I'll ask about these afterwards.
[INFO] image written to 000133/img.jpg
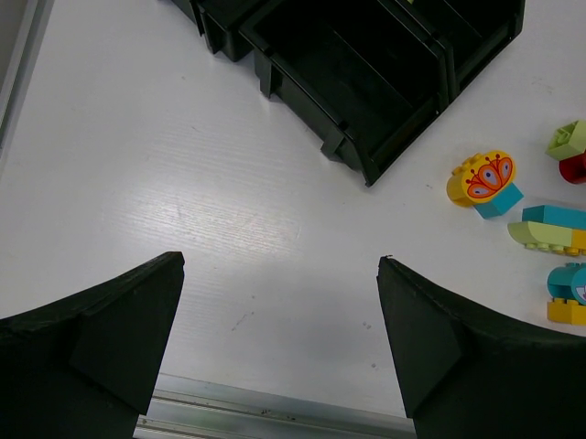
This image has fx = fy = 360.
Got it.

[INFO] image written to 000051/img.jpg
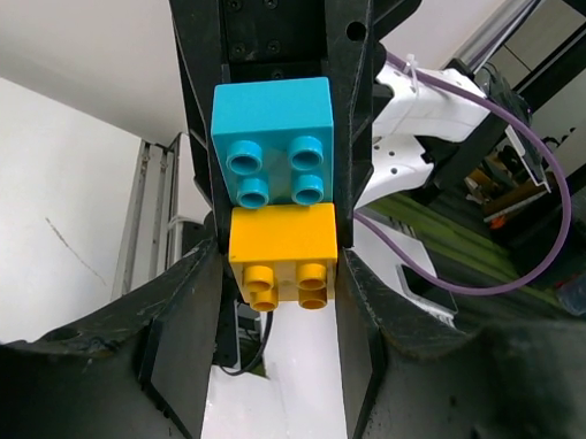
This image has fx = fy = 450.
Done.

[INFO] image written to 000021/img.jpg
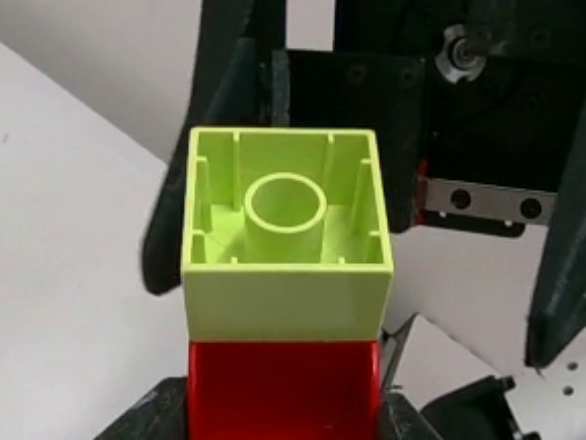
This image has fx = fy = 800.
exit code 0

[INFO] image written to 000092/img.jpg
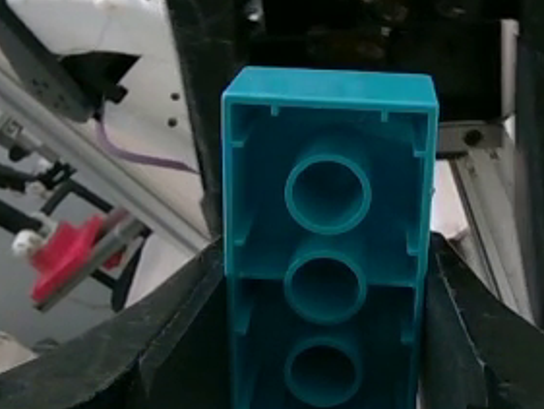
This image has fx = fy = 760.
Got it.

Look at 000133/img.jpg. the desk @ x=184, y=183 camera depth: 36.5 centimeters
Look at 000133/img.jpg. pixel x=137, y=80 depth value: 37.2 centimeters
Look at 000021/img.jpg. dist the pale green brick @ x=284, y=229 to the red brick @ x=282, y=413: 3.4 centimeters
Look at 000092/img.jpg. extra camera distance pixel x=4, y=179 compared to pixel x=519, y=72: 131.6 centimeters
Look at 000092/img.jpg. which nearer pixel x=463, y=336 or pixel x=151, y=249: pixel x=463, y=336
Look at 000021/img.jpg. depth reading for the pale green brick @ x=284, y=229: 12.4 centimeters
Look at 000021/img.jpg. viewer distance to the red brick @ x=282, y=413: 13.6 centimeters
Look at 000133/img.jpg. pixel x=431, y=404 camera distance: 9.1 centimeters
